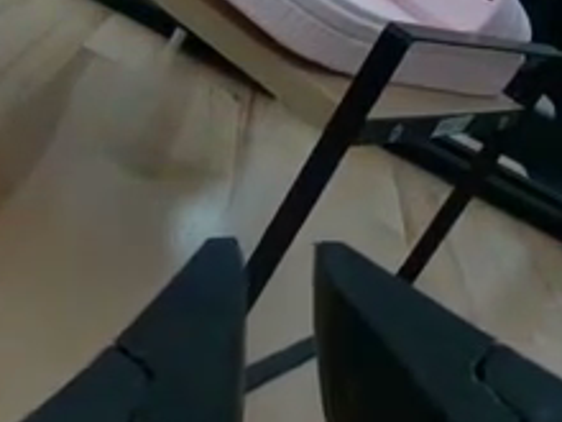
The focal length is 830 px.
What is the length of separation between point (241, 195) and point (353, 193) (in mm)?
129

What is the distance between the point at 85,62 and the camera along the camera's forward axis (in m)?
0.603

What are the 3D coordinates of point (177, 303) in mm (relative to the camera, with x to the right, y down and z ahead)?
(-11, 9, 85)

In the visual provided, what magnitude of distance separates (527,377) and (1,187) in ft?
1.270

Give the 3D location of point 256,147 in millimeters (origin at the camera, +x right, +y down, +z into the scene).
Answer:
(-20, -49, 630)

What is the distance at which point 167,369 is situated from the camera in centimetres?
7.0

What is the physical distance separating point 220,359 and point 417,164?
2.379 feet

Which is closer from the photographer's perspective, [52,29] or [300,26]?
[300,26]

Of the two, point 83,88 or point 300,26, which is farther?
point 83,88

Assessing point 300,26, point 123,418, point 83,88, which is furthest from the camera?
point 83,88

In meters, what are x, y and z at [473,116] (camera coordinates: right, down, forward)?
(0.089, -0.045, 0.392)

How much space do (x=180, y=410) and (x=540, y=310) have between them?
24.57 inches

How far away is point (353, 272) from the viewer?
0.095 m

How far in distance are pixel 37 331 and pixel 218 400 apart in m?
0.302

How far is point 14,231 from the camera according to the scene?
15.59 inches

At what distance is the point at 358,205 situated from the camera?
63.7cm

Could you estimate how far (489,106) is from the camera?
41.2cm

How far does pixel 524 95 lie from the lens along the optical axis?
0.450 m

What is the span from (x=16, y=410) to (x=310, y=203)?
0.135 metres

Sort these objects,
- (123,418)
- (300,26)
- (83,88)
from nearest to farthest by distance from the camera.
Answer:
(123,418) < (300,26) < (83,88)

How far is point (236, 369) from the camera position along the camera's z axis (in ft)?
0.246

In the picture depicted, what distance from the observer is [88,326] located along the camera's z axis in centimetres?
36.9
